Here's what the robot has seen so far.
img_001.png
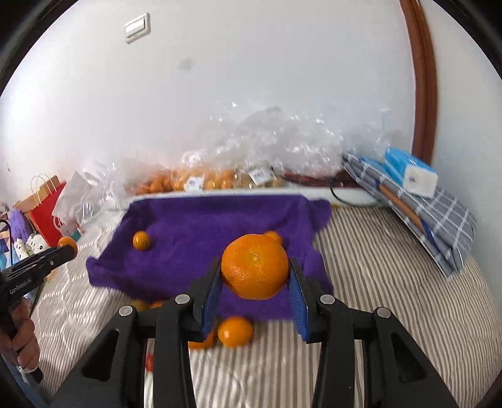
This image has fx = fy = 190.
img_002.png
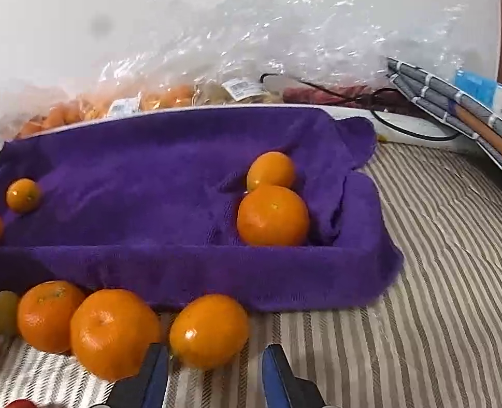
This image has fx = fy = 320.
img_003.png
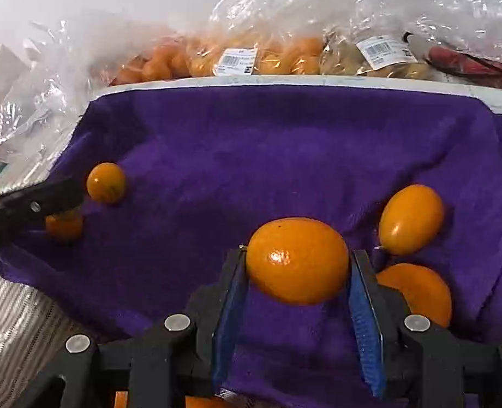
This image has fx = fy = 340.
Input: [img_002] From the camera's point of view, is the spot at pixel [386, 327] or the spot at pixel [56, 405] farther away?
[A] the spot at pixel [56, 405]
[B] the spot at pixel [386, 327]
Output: [B] the spot at pixel [386, 327]
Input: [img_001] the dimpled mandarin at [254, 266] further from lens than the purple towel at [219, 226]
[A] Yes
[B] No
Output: [B] No
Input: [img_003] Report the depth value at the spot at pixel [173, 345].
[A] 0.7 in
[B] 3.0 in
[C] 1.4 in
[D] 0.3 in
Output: [B] 3.0 in
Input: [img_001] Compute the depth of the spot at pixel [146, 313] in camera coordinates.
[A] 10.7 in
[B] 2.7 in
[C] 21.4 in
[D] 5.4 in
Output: [B] 2.7 in
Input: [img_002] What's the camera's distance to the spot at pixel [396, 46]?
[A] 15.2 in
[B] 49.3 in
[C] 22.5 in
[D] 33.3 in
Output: [A] 15.2 in
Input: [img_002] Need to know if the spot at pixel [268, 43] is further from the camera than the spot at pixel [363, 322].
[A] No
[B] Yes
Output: [B] Yes
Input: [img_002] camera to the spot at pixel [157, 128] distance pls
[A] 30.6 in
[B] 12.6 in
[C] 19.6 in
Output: [B] 12.6 in
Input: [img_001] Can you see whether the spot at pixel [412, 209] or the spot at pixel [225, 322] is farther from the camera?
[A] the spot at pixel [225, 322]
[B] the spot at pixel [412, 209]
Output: [B] the spot at pixel [412, 209]
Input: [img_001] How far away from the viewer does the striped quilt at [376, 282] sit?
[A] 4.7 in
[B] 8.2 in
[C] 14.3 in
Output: [B] 8.2 in
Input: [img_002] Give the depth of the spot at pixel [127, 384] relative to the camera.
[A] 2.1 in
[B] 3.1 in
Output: [B] 3.1 in
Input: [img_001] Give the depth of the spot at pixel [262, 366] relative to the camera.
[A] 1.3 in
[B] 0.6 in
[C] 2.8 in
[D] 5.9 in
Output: [D] 5.9 in
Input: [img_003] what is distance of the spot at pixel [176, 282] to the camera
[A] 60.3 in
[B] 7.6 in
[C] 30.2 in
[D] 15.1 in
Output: [B] 7.6 in
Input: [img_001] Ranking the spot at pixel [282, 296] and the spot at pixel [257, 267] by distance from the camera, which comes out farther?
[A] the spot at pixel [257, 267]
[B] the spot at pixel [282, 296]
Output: [B] the spot at pixel [282, 296]
